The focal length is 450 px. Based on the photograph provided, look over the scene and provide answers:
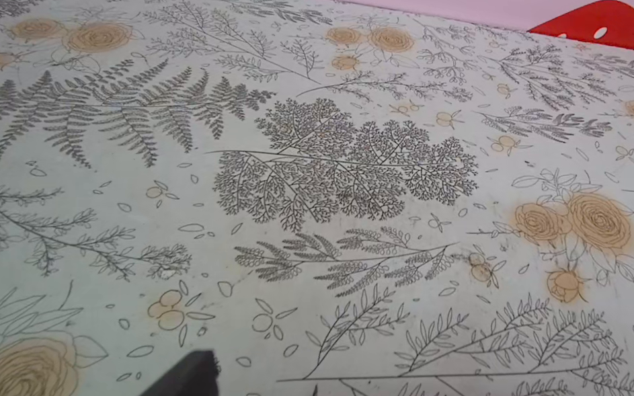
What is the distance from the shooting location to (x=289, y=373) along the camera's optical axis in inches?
8.17

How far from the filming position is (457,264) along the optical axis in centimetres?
23.5

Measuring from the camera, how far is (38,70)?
339 millimetres

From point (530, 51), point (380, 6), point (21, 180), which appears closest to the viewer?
point (21, 180)

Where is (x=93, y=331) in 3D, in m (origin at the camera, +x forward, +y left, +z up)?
(0.224, 0.085, -0.047)

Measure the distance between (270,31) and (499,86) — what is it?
19.3 centimetres

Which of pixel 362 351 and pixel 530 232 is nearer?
pixel 362 351

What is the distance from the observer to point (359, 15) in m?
0.41

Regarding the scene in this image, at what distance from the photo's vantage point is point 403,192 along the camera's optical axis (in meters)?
0.27

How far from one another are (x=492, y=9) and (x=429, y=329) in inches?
13.71

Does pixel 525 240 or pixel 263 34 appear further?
pixel 263 34

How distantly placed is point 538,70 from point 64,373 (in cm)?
35.5

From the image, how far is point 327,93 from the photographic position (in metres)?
0.33

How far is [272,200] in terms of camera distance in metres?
0.27

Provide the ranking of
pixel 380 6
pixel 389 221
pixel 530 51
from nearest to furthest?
pixel 389 221 < pixel 530 51 < pixel 380 6

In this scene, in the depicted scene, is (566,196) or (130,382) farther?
(566,196)

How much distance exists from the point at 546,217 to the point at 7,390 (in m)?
0.25

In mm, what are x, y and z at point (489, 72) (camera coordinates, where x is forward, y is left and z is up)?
(351, -144, 98)

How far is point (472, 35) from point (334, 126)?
184 millimetres

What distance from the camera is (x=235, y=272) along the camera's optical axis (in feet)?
0.78

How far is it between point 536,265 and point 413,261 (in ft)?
0.22

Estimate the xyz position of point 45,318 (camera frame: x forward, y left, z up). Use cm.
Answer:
(22.9, 10.4, -4.2)

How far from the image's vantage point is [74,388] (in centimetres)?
21.0
